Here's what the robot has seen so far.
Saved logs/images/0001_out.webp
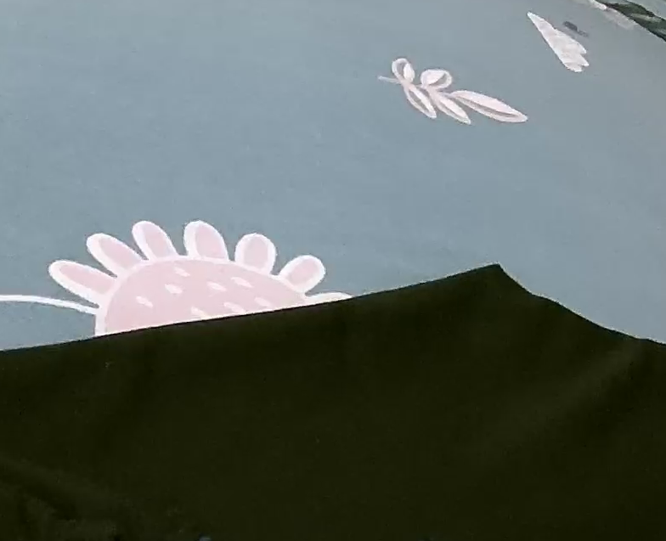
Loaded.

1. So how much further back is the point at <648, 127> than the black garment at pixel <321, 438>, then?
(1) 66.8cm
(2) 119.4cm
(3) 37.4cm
3
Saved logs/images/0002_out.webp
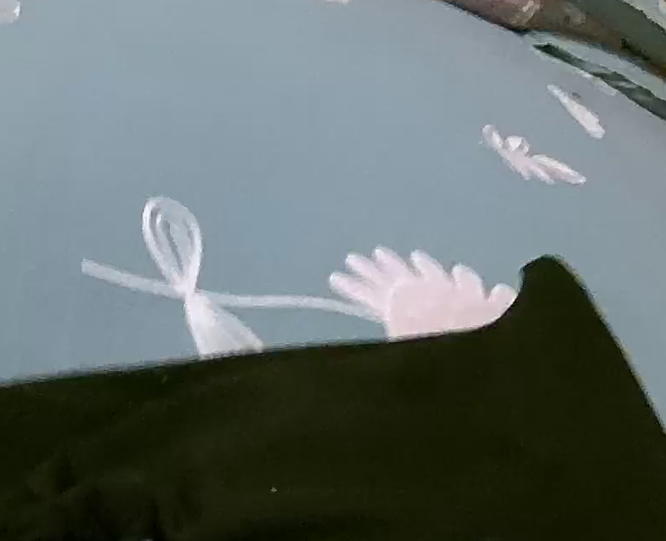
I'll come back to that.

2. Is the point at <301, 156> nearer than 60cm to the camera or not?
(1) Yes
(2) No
1
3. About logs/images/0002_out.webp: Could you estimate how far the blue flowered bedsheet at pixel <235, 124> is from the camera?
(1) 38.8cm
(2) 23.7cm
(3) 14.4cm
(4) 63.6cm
1
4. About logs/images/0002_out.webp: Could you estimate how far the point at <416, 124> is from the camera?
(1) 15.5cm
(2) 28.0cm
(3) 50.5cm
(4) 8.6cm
3
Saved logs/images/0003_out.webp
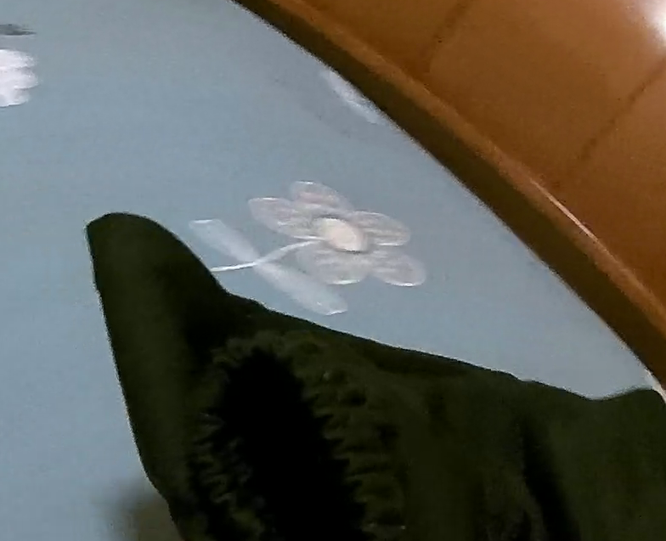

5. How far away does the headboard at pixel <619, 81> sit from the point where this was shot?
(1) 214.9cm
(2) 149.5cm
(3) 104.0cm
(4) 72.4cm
4
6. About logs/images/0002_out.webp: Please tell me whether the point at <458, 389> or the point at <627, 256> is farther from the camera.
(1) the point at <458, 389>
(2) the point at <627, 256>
2
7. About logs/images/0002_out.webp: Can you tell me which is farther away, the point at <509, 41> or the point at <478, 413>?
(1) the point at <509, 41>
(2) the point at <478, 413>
1
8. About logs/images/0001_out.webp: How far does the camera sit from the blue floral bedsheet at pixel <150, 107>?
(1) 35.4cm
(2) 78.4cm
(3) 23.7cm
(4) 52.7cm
1
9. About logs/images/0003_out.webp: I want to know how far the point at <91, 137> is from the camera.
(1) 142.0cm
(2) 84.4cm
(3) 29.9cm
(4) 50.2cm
4
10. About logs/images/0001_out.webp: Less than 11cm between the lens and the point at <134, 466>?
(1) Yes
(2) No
2
